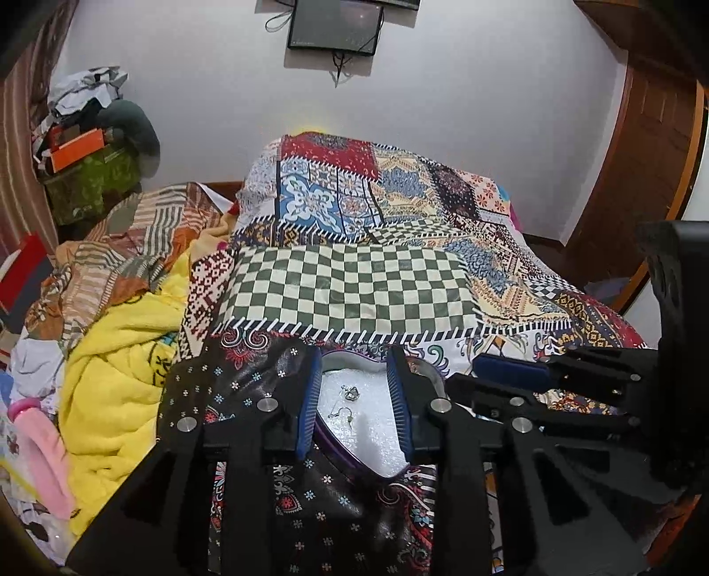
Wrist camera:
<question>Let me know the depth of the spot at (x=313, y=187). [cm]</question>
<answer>50.7</answer>
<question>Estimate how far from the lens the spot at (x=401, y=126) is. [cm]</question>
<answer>124.3</answer>
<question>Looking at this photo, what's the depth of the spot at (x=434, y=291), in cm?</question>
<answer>26.9</answer>
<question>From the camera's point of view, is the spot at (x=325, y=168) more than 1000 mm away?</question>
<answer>No</answer>
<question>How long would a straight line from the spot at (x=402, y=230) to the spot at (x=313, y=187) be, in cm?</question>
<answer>19.5</answer>
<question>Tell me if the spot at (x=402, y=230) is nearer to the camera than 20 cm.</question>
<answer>No</answer>
